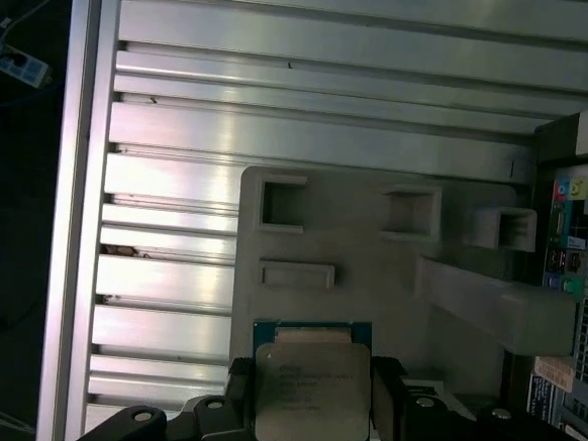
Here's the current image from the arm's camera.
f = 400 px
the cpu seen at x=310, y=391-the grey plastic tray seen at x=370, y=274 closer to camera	cpu
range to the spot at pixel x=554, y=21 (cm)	31.9
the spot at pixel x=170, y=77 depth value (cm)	30.9
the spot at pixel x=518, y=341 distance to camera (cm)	17.7
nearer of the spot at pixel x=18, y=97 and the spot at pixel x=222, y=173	spot at pixel x=222, y=173
